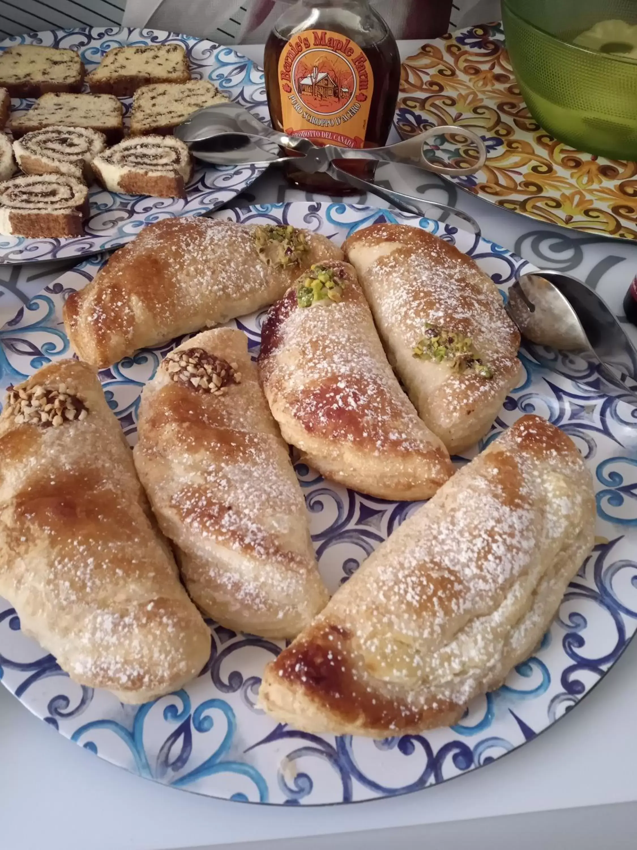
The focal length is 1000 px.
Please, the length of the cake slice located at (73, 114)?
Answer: 69 millimeters.
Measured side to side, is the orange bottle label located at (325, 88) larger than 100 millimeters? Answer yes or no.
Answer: No.
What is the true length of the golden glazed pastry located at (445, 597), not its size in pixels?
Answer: 156 millimeters.
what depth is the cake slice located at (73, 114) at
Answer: 627 millimeters.
